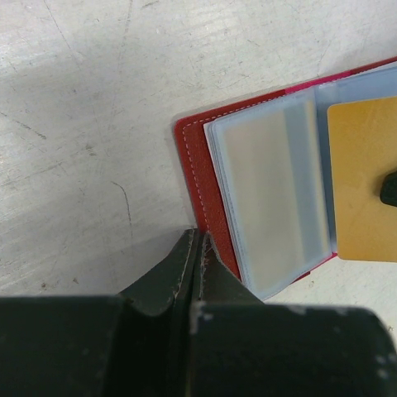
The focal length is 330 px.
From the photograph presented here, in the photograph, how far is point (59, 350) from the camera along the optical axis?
31mm

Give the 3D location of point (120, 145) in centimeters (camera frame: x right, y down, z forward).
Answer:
(-3.1, -2.1, 13.0)

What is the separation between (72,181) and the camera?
0.411ft

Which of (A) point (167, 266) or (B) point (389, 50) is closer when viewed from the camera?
(A) point (167, 266)

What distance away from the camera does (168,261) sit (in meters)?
0.105

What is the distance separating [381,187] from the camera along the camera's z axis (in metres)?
0.148

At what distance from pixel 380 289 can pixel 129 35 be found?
8.94 inches

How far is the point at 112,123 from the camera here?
127 millimetres

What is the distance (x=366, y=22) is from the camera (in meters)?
0.169

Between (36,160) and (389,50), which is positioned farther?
(389,50)

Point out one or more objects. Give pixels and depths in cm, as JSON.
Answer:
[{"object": "card", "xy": [372, 177], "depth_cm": 15.1}]

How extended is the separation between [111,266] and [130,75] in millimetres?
78

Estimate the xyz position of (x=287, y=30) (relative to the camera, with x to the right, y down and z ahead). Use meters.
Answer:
(0.042, -0.079, 0.150)

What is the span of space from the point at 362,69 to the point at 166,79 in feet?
0.373

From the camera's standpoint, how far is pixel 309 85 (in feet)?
0.531

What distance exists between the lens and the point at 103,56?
4.74 inches

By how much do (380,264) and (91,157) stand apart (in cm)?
20.2

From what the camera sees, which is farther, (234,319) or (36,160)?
(36,160)
